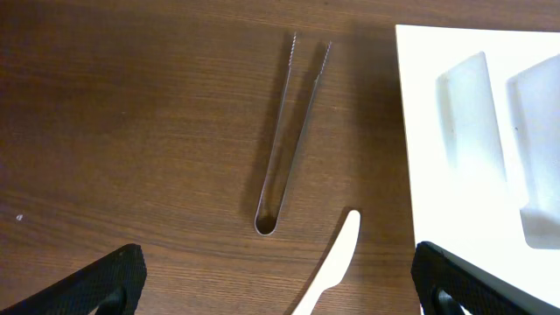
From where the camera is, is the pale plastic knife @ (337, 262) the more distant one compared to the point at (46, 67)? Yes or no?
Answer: no
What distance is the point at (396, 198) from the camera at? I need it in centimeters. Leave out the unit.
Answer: 29.4
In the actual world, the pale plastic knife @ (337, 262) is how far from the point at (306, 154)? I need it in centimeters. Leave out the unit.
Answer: 11.3
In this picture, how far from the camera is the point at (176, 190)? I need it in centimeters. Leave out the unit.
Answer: 28.9
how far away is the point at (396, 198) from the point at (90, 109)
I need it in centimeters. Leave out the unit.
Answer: 34.2
